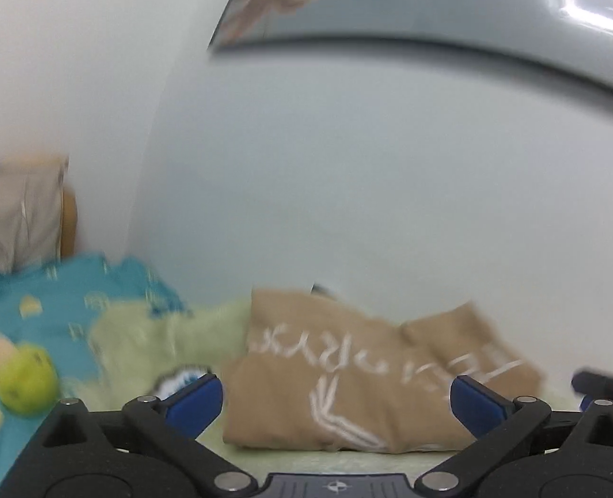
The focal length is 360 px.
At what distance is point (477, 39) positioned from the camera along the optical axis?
0.43 m

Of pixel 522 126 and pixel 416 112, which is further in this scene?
pixel 416 112

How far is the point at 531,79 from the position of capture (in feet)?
1.26

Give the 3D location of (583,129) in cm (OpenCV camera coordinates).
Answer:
(35.2, -17.1, 33.9)

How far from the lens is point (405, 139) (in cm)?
52.0

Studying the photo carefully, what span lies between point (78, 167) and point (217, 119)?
22.19 inches

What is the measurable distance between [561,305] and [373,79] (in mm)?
465

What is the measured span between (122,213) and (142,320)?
1.03 m

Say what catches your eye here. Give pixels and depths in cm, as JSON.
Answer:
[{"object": "green blanket", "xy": [144, 338], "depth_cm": 30.2}]

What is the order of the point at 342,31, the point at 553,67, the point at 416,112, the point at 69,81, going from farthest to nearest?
1. the point at 69,81
2. the point at 342,31
3. the point at 416,112
4. the point at 553,67

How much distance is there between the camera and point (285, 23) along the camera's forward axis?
70.9 centimetres

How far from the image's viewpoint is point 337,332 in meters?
0.29

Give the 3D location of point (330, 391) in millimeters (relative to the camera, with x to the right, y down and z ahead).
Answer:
(16, 100, 234)

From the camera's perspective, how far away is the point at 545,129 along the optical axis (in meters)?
0.38

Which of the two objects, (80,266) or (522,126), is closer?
(522,126)

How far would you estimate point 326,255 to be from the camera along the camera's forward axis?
615mm

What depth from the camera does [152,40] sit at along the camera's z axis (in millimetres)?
1023

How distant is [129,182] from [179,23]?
62.1cm
